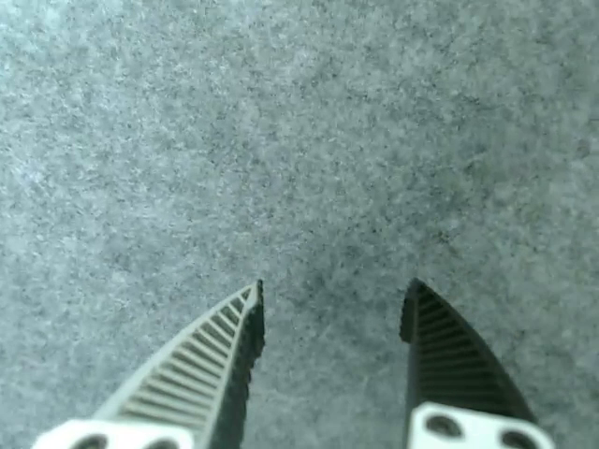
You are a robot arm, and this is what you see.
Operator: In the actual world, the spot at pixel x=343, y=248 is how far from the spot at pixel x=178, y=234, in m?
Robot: 0.064
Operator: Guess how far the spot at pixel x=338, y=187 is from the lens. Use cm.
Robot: 16.6
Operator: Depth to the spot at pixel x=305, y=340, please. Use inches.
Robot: 6.6
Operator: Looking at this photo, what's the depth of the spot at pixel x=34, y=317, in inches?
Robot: 6.2
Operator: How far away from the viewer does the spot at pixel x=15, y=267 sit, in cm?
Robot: 15.5
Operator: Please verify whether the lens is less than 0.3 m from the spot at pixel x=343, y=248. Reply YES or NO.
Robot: YES
